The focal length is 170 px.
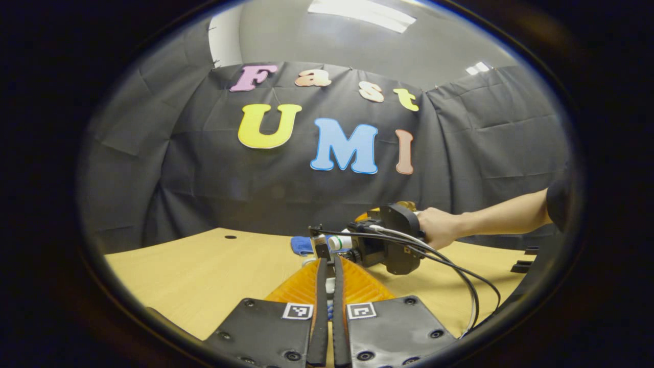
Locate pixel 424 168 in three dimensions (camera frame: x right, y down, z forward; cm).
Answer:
(64.8, -14.5, 100.5)

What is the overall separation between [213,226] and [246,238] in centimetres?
27.6

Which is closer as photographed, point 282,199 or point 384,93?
point 282,199

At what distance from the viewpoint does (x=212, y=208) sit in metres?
0.74

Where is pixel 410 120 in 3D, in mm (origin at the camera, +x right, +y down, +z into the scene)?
(586, -560, 1032)

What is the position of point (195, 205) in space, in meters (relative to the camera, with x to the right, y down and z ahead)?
(-0.785, 0.120, 0.708)

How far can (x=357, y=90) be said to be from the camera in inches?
38.66

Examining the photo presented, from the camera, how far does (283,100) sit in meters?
0.86

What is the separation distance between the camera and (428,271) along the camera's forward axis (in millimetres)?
380

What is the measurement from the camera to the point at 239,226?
0.78 m

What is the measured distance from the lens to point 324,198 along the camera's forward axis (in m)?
0.87

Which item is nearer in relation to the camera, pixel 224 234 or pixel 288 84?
pixel 224 234

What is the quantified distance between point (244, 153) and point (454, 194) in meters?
1.31

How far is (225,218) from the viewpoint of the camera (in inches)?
29.97

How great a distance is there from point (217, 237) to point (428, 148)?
1.42 meters

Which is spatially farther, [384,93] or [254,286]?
[384,93]

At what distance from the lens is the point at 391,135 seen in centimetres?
97.6

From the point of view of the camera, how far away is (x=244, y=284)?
11.27 inches

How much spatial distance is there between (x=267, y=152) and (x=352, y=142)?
47.5 centimetres

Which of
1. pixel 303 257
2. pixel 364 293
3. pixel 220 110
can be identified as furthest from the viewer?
pixel 220 110

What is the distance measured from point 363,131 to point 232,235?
980 millimetres

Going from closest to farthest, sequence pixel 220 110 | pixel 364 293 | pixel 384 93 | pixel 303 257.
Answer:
1. pixel 364 293
2. pixel 303 257
3. pixel 220 110
4. pixel 384 93

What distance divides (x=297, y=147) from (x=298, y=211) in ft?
1.25
